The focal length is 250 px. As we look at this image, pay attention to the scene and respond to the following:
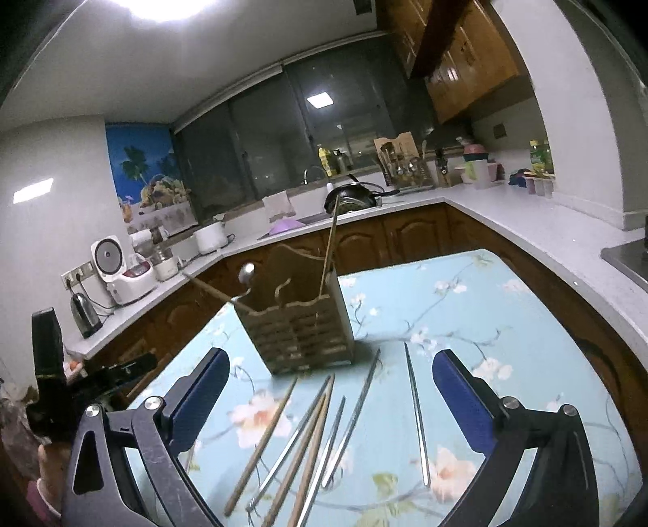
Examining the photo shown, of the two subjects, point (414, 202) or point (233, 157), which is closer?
point (414, 202)

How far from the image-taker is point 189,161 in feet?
6.742

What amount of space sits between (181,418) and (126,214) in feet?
6.912

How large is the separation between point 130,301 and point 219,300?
583 mm

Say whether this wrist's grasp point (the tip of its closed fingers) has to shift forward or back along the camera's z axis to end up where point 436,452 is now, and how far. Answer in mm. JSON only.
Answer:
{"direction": "forward", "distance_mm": 53}

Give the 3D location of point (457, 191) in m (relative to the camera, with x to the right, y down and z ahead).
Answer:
(0.720, -0.484, 1.204)

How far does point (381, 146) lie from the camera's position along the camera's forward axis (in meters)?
1.520

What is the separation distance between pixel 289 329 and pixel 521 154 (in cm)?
149.1

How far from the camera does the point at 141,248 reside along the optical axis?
4.714 feet

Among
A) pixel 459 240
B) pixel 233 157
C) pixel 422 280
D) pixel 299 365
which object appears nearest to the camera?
pixel 299 365

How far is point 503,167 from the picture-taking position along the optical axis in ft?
4.009

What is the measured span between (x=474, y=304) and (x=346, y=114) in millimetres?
1877

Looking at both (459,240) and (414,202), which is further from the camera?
(414,202)

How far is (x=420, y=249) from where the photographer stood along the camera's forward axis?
1.308m

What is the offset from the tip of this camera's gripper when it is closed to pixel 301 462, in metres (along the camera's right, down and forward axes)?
(-0.031, 0.165, 0.088)

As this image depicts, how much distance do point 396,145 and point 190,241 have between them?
1.778 m

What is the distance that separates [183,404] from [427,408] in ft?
0.839

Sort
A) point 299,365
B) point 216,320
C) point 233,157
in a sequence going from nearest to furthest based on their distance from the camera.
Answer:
point 299,365
point 216,320
point 233,157

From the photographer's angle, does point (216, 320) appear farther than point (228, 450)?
Yes

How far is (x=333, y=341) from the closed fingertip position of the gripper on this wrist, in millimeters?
222

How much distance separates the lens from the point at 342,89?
1600 mm

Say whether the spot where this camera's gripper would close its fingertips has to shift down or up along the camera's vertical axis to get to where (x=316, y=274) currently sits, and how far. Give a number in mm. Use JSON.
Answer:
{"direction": "up", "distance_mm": 41}

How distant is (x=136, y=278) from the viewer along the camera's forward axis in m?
1.057

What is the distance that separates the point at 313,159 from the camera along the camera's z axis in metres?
1.869

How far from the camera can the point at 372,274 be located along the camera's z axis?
62.2cm

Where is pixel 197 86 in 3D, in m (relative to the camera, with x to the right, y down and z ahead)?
(-1.132, -1.645, 1.452)

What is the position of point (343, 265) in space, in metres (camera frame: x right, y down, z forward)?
(0.085, -0.070, 1.436)
